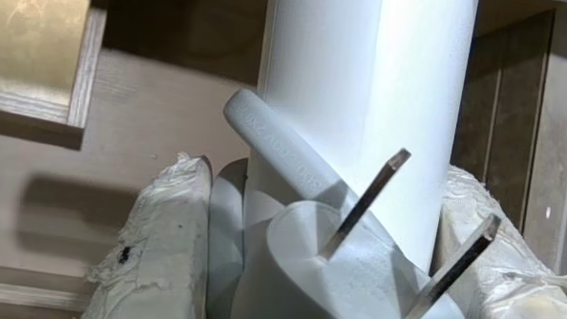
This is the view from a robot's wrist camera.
**Question:** How far away does point (x=148, y=94) sit from the point where this was shot (millimetres)? Roughly is fine. Return JSON.
**Answer:** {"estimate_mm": 741}

**Question:** How far into the scene is point (x=7, y=62), counting from the camera (millimetres)? Roughly is fine. Return JSON.
**Answer:** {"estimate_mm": 926}

**Question:** Is point (x=244, y=54) farther from the camera than point (x=38, y=34)? Return JSON.
**Answer:** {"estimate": false}

